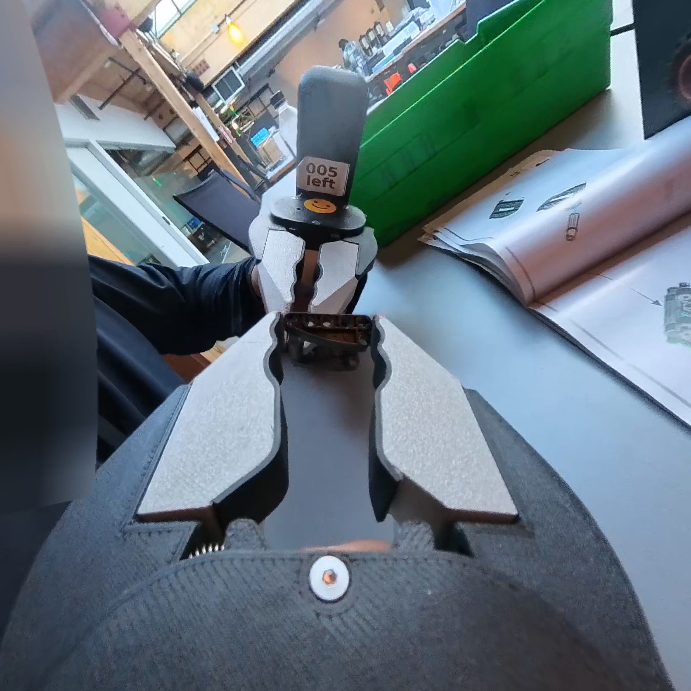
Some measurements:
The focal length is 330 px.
Range to point x=393, y=76? Measure in m.
4.112 metres
How far off is point x=653, y=60 from whoever took this picture? Measure in m.
0.209 metres
So how far away from us is point x=479, y=205 in this picture? Measure in m.
0.317 metres
How much distance separates the camera from point x=436, y=547? Measure in m.
0.068 metres
How far back from the lens is point x=278, y=388? Measure in m.
0.092 metres
Given 0.067 metres, is point x=554, y=403 nearer the camera than that? Answer yes or no.
no
